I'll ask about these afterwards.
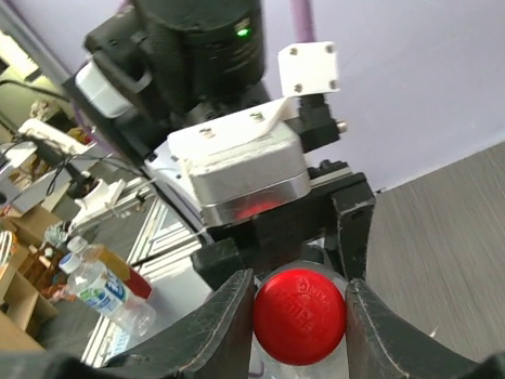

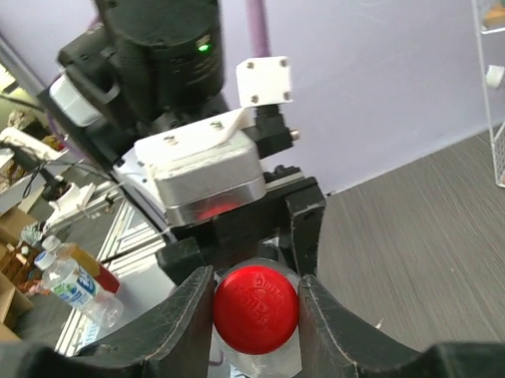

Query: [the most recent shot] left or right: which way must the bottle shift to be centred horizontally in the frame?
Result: right
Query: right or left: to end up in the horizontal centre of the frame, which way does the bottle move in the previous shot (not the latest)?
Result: right
